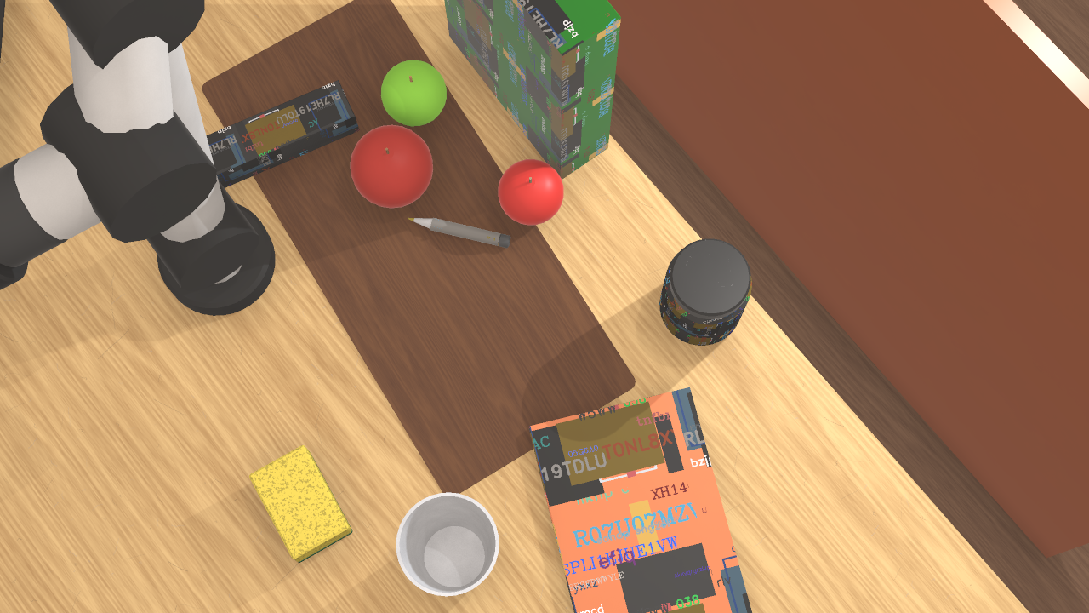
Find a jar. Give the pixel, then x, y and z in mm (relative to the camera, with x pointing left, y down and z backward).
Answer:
(705,292), at (-145, -13, -1401)

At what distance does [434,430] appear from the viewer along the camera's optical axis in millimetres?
1474

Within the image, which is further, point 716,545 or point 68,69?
point 68,69

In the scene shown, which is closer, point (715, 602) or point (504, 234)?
point (715, 602)

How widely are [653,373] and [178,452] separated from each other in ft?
1.495

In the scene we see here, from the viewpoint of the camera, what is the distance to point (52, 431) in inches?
58.14

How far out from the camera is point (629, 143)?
2435 mm

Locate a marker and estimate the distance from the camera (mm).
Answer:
[464, 232], 1513 mm

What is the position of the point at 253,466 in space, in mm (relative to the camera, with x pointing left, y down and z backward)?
(274, 151, -1467)

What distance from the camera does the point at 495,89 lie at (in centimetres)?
154.5

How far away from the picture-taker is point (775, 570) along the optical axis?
144.0cm

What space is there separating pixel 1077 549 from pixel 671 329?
107.3 centimetres

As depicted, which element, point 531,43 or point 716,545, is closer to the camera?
point 531,43

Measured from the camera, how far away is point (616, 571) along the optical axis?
1.429 metres

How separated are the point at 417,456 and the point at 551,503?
0.135 meters

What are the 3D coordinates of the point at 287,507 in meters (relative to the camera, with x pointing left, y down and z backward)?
(0.234, 0.182, -1.422)

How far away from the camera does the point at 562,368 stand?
1490 mm

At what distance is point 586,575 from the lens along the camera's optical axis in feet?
4.686

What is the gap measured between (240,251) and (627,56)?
3.586 feet
